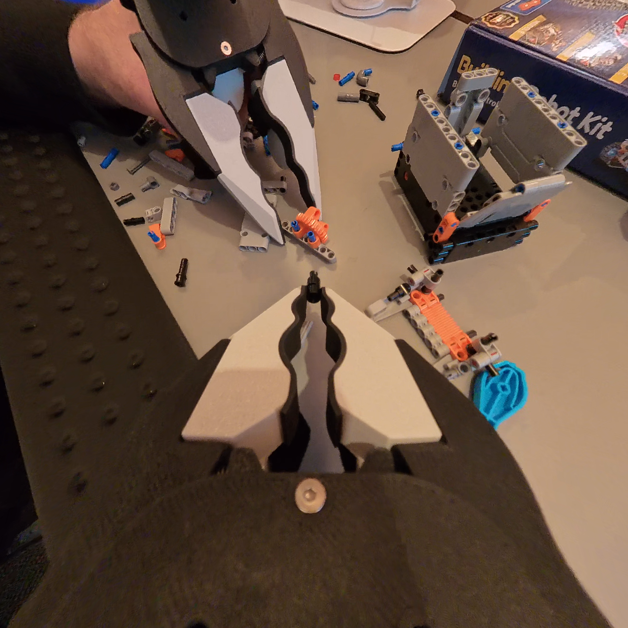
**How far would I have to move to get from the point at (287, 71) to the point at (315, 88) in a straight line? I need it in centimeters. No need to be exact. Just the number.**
17

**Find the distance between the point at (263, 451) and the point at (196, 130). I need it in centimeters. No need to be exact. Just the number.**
18

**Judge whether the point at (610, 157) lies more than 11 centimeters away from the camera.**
yes

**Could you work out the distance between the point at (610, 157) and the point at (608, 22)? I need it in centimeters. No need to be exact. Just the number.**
12

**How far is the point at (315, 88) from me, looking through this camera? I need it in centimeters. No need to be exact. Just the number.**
30

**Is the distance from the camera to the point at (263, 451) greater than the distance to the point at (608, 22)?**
no

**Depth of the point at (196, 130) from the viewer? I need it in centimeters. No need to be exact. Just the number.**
16

